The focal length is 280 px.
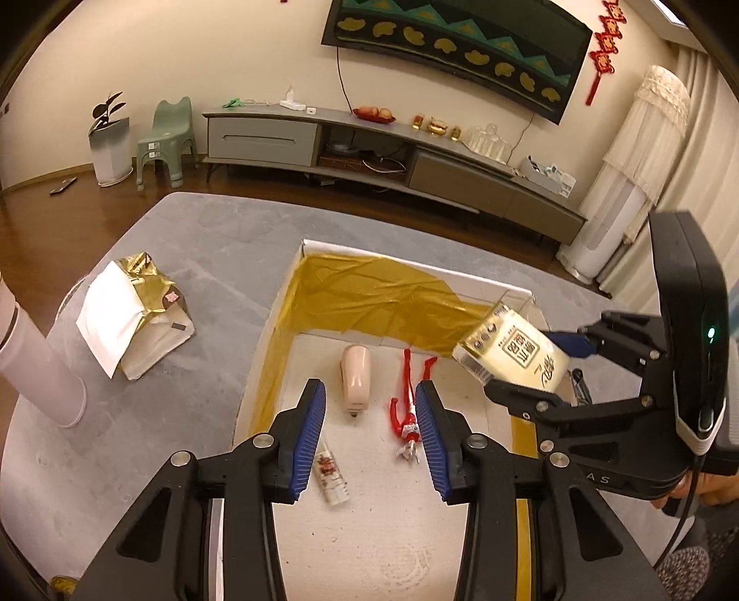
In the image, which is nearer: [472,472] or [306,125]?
[472,472]

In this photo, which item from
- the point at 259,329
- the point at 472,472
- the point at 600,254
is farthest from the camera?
the point at 600,254

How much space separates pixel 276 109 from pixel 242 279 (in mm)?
1319

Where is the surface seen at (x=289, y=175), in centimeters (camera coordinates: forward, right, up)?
(154.4, -48.5, 83.9)

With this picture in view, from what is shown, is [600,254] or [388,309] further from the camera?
[600,254]

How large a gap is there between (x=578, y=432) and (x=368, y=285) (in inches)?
7.62

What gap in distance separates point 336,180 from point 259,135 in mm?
571

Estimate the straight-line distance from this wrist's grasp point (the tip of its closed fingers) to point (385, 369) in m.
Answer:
0.166

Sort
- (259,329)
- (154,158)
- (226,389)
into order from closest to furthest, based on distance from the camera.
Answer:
(226,389)
(259,329)
(154,158)

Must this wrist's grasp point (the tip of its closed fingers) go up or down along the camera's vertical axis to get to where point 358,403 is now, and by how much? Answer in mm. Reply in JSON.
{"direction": "down", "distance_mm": 43}

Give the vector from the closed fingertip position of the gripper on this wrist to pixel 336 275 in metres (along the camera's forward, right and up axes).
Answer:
(0.107, -0.027, 0.066)

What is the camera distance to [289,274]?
0.199 meters

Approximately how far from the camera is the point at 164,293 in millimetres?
231

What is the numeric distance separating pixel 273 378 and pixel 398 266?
132 mm

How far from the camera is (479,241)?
58.83 inches

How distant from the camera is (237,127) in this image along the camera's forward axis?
3.579ft

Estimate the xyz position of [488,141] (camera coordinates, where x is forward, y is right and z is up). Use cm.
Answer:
(127.5, 66.8, 95.9)

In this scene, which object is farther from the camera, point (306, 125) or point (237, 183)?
point (237, 183)

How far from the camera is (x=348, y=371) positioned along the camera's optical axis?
0.807ft

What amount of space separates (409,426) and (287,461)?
0.189 meters

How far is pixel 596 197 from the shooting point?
1287mm

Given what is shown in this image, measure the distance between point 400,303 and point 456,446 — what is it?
0.614 feet

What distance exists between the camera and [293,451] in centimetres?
7.6

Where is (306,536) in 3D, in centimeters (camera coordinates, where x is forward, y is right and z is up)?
(17.1, -5.0, -17.8)

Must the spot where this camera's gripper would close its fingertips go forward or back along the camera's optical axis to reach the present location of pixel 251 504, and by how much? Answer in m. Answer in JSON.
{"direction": "back", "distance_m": 0.078}

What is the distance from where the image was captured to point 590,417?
0.333 feet

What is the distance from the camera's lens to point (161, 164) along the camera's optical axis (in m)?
1.364
